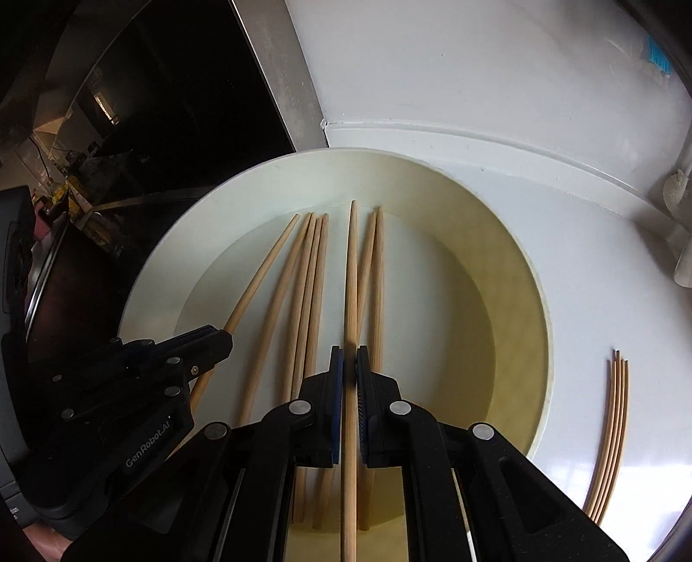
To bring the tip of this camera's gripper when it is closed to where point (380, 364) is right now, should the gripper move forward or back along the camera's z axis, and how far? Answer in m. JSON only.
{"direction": "forward", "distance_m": 0.032}

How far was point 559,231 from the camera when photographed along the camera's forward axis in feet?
0.66

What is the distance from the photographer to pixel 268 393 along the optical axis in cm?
16.5

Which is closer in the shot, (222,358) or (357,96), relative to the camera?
(222,358)

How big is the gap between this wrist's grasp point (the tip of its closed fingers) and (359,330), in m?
0.04

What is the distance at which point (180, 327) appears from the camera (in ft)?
0.68

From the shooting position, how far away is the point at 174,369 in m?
0.09

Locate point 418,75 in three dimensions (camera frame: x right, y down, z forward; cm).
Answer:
(7.2, -21.9, 19.1)

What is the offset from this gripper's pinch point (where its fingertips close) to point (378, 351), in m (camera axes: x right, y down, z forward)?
(0.018, -0.001, 0.034)

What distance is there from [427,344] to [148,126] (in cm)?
41.5

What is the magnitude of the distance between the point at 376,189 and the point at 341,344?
121mm

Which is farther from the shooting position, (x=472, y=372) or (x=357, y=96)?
(x=357, y=96)

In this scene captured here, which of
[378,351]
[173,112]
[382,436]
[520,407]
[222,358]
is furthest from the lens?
[173,112]

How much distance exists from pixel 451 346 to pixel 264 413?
0.13 m

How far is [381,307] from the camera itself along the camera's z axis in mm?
176

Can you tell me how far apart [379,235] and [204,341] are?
0.14 meters

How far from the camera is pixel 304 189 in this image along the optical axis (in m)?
0.21

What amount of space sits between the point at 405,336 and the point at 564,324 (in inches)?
5.62

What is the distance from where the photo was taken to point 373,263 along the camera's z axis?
0.632 feet

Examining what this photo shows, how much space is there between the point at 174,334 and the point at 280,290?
0.11 m

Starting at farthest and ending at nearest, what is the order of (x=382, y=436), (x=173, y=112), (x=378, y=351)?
(x=173, y=112), (x=378, y=351), (x=382, y=436)

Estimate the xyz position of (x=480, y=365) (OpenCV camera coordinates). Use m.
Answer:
(0.084, 0.045, 0.149)

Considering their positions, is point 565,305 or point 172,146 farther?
point 172,146

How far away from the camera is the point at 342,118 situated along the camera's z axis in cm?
26.9

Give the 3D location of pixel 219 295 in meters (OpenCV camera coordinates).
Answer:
(-0.111, 0.000, 0.213)

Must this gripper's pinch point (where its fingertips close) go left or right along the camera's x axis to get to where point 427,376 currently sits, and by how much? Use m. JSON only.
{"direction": "right", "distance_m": 0.048}

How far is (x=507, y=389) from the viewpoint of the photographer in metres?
0.12
